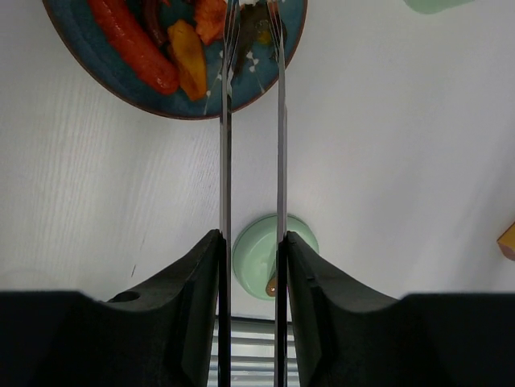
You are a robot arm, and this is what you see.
Operator: The food near (x=113, y=16) would end up on which side, right or left, if the picture were turned through 180°? Format: JSON
Robot: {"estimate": "right"}
Operator: Does the dark blue plate near (x=83, y=36) come before or after the image centre in a right-to-left scan? Format: JSON
Robot: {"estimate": "after"}
